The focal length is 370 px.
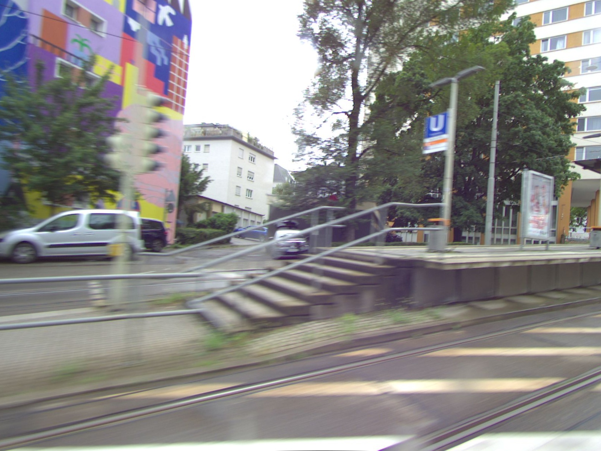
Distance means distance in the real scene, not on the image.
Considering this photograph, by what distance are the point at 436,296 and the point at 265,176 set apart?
185 feet

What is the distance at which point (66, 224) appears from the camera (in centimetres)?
1274

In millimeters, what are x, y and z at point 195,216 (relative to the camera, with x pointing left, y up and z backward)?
(8434, 718, -30579)

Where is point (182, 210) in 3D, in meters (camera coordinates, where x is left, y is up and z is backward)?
(9.80, 1.18, -31.76)

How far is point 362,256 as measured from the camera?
6.21m

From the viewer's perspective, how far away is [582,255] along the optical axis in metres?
7.82

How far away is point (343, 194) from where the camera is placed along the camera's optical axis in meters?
16.9

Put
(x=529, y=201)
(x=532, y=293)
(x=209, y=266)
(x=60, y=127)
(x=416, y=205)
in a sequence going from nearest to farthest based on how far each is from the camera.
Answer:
(x=532, y=293) → (x=529, y=201) → (x=209, y=266) → (x=60, y=127) → (x=416, y=205)

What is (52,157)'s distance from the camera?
13.3 m

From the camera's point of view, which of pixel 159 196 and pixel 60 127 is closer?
pixel 60 127

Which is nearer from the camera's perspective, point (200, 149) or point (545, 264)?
point (545, 264)

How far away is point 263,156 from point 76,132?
1793 inches

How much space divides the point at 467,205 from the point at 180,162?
67.4 ft

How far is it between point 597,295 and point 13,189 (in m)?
20.4

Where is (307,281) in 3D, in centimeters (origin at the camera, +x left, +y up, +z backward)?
(-11, -85, -582)

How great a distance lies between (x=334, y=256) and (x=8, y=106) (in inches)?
517

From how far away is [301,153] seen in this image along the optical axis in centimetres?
1795

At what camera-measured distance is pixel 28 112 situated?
1338cm

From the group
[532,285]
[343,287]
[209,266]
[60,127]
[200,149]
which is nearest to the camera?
[343,287]

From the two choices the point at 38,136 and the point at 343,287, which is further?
the point at 38,136

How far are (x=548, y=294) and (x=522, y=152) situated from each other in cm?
1989

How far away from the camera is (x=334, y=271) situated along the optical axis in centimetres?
606

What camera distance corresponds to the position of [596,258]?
379 inches
